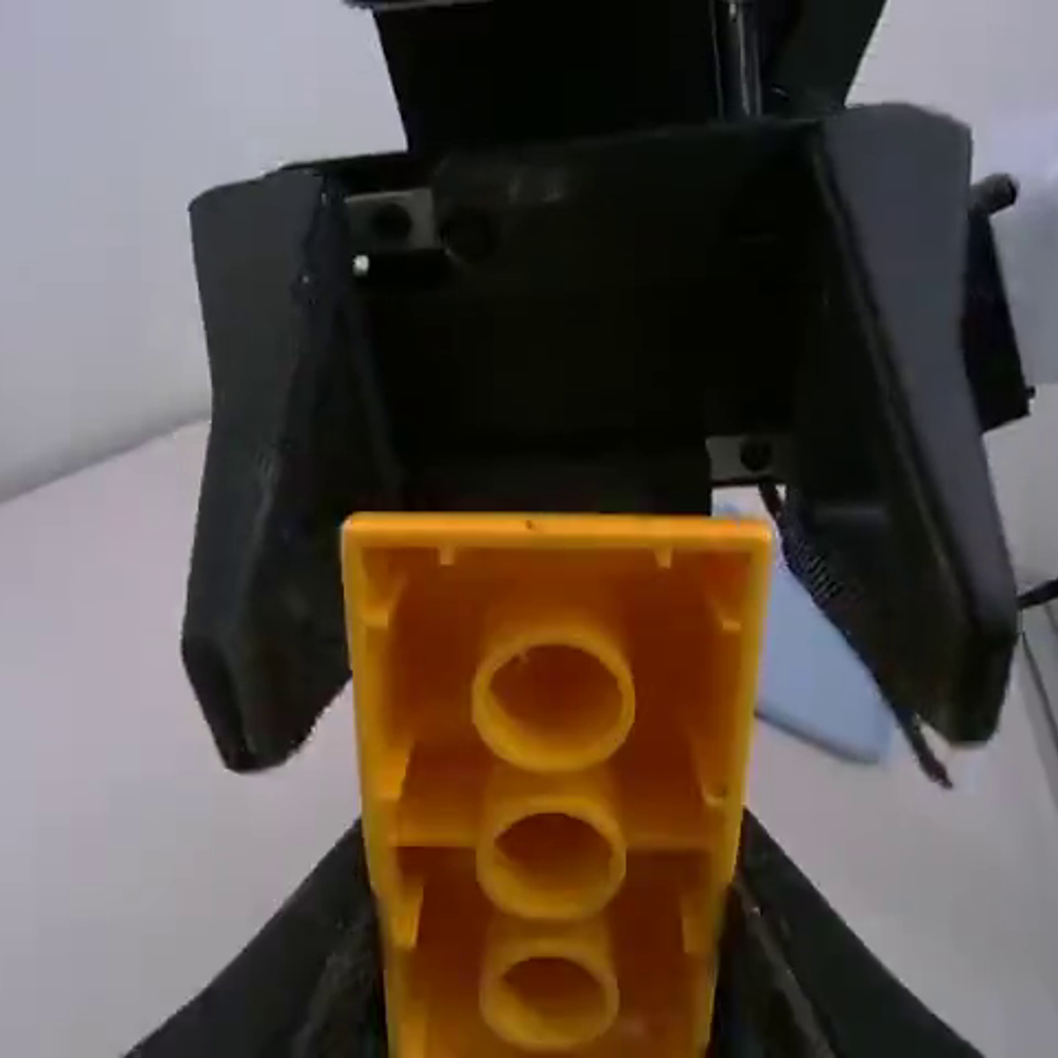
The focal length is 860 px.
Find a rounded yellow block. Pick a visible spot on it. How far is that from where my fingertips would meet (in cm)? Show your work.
Where the fingertips would meet: pixel (552, 849), depth ~ 9.5 cm
Rounded yellow block: pixel (552, 761), depth ~ 7.2 cm
Forward = object depth - fingertip depth = 7.2 - 9.5 = -2.3 cm
Right of the fingertips ~ 0.0 cm
Down from the fingertips ~ -1.6 cm
Straight-line distance = sqrt(forward**2 + right**2 + down**2) = sqrt((-2.3)**2 + 0.0**2 + (-1.6)**2) = 2.8 cm
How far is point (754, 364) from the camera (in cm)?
13.3
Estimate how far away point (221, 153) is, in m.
0.571
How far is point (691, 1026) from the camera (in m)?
0.080
